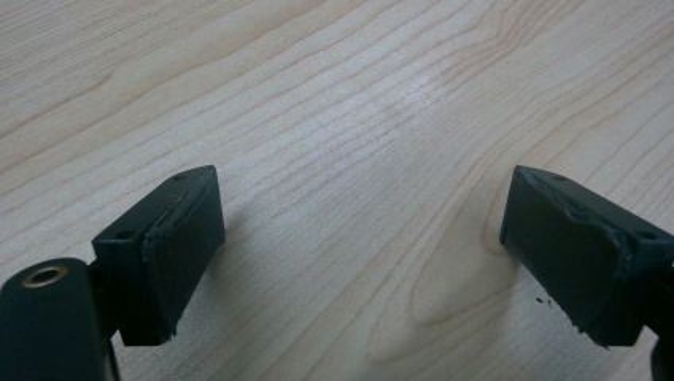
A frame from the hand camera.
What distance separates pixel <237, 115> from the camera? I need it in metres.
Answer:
0.121 m or so.
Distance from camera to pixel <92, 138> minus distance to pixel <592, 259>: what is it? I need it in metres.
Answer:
That's about 0.051 m.
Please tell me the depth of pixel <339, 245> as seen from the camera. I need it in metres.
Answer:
About 0.104 m.
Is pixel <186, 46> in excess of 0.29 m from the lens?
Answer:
no
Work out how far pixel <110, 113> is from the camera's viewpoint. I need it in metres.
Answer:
It's 0.122 m away.
